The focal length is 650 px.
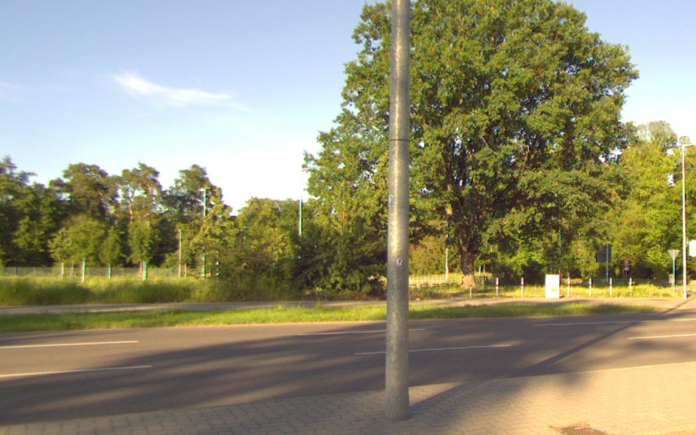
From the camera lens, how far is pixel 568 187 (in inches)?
1435

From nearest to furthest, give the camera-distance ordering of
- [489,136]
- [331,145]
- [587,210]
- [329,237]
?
[329,237] → [587,210] → [489,136] → [331,145]

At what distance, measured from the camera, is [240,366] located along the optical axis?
8.82 meters

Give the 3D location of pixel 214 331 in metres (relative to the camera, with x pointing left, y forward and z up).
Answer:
(2.58, 13.30, -2.17)

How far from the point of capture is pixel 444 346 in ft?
34.9

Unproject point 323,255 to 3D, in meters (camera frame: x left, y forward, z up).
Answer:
(0.93, 26.70, -1.49)

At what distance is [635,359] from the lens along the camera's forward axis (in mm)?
8834

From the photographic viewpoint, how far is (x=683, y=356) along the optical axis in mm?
8337

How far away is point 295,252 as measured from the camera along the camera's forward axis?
88.9 ft

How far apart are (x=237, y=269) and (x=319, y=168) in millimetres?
17052

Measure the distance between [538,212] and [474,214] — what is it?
22.8 feet

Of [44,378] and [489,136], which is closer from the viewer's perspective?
[44,378]

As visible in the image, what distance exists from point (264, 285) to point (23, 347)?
1504 cm

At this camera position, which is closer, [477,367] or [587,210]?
[477,367]

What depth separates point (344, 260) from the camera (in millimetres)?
27340

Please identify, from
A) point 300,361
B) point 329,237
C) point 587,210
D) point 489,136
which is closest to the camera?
point 300,361

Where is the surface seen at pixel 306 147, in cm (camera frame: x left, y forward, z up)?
(269, 4563, 455)

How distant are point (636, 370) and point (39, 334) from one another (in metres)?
11.1

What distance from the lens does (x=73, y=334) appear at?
1314 cm

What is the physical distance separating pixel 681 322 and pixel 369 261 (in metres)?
14.1

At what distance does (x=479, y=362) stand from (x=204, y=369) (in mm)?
3631

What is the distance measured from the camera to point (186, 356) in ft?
32.1

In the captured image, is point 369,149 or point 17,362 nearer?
point 17,362
